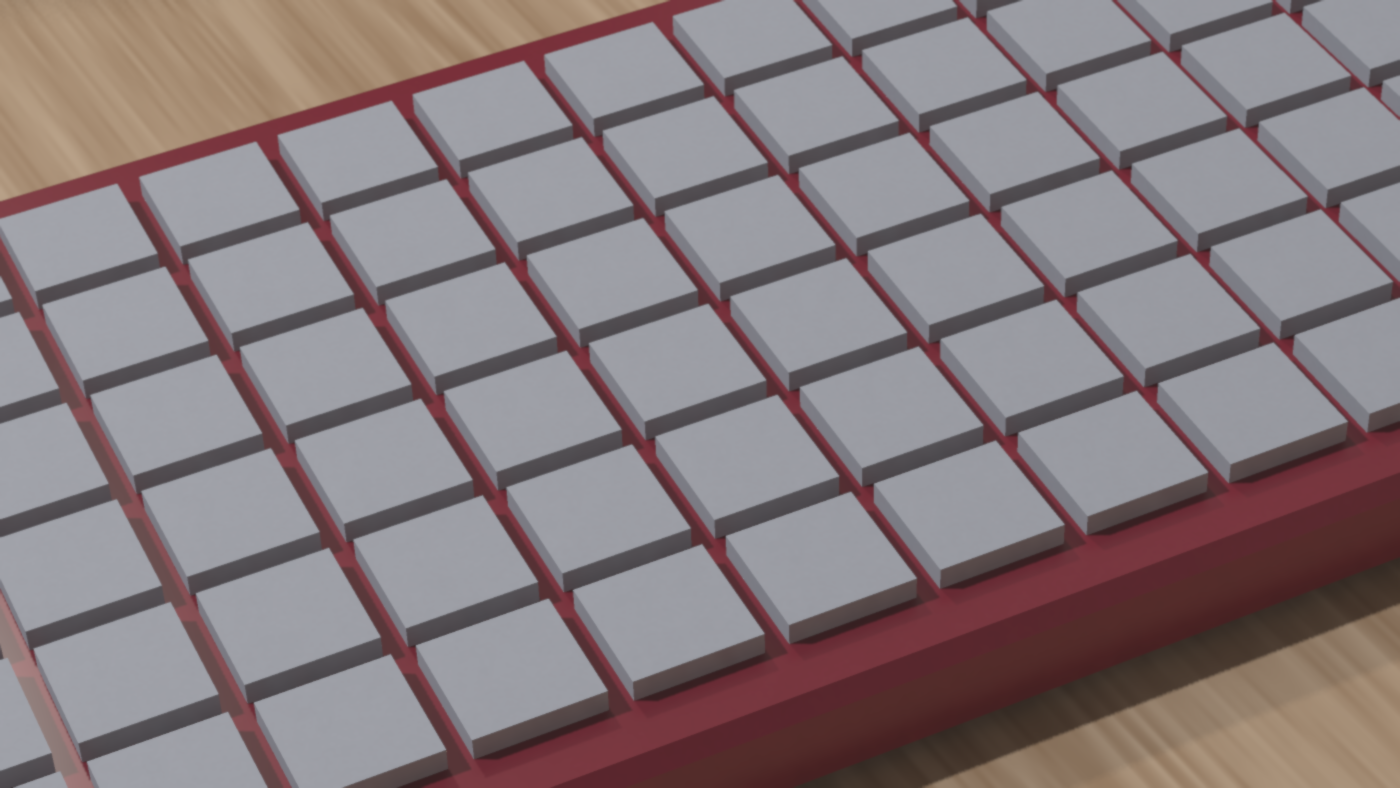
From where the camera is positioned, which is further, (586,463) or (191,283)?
(191,283)

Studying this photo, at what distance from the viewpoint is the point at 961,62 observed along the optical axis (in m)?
0.467

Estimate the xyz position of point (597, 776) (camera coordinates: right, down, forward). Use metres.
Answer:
(-0.011, 0.041, 0.378)

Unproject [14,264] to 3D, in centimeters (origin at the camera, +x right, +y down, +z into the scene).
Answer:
(-8.7, -1.6, 44.6)

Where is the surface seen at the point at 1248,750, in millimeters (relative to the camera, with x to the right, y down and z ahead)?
(62, 40, 396)

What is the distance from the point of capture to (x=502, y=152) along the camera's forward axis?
45.7 cm

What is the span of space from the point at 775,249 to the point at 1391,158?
0.080 m

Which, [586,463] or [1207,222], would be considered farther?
[1207,222]

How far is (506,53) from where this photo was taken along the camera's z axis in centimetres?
47.7

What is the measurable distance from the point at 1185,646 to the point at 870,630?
0.041 metres

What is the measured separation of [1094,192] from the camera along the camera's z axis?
0.446m

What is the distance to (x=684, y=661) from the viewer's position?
15.19 inches

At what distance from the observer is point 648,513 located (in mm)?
404

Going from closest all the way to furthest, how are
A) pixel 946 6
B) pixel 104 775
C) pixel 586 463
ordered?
pixel 104 775
pixel 586 463
pixel 946 6

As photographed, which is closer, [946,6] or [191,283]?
[191,283]

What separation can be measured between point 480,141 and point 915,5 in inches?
2.52

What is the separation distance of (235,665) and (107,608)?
1.8 centimetres

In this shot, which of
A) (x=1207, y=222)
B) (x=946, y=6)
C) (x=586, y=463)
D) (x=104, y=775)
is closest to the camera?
(x=104, y=775)

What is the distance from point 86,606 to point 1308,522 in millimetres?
139

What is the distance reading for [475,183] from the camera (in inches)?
17.76

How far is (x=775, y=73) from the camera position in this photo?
0.470 m

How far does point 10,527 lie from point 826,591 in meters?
0.095

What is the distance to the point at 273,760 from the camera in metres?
0.381
